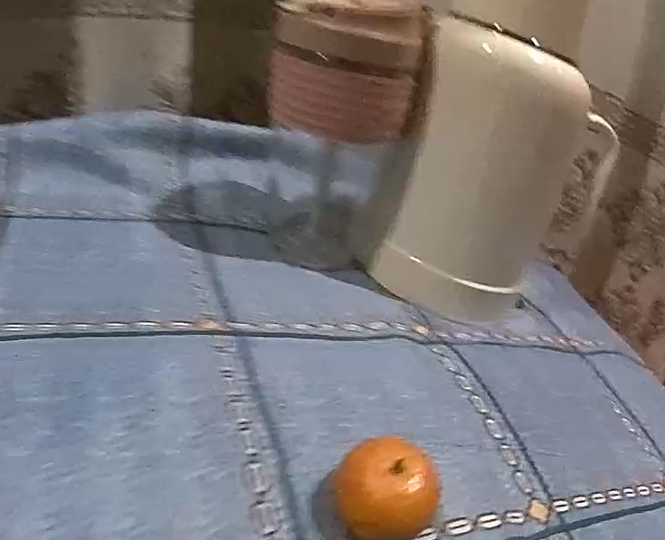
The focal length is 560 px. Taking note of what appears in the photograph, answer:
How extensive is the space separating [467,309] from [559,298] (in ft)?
0.454

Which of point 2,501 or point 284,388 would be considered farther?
point 284,388

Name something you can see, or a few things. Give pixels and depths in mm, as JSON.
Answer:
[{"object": "loose orange", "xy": [390, 489], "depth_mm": 179}]

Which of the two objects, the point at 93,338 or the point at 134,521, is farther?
the point at 93,338

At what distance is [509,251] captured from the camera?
355 mm

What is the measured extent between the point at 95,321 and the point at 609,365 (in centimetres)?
34.8

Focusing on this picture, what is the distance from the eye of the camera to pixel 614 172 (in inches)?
28.03

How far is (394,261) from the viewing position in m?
0.369

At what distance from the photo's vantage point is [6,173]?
1.136 ft

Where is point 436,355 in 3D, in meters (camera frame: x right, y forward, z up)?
(0.059, 0.305, -0.045)

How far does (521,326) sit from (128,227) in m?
0.274

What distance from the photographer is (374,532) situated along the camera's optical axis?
179mm

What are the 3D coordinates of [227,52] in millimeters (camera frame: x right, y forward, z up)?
(-82, 474, 200)

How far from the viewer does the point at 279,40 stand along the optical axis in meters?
0.311

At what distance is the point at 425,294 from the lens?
36.1 centimetres

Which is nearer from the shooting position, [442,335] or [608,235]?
[442,335]

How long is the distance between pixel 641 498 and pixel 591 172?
0.420 metres

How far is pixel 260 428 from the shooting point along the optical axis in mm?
218
